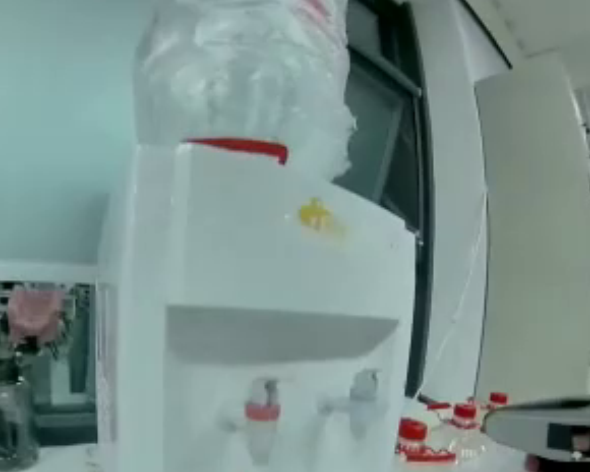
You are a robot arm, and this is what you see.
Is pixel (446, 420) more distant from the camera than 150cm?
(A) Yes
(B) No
(B) No
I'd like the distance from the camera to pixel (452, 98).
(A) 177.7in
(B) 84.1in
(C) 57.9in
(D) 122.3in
(C) 57.9in
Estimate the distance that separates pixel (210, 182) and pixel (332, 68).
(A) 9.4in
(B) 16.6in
(A) 9.4in
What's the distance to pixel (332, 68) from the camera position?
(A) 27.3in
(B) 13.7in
(B) 13.7in
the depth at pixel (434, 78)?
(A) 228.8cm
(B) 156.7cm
(B) 156.7cm
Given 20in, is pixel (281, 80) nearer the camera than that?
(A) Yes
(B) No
(A) Yes
